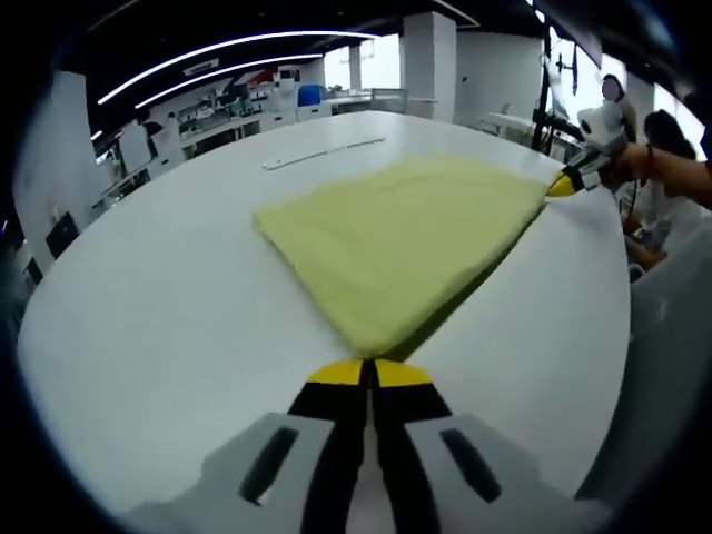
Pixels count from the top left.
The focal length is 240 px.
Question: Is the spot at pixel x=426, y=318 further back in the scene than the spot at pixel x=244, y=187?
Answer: No.

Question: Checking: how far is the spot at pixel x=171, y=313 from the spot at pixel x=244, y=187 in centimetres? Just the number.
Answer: 26.8

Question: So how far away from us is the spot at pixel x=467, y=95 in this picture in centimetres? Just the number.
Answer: 349.1

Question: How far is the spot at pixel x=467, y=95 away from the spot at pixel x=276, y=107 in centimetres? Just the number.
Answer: 380.4

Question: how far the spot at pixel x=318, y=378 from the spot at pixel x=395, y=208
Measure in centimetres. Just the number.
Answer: 20.2

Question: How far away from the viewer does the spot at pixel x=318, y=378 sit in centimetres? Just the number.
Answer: 9.1

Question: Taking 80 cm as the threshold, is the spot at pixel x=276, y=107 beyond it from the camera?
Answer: Yes.

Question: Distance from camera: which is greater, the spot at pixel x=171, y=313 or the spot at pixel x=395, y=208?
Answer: spot at pixel x=395, y=208

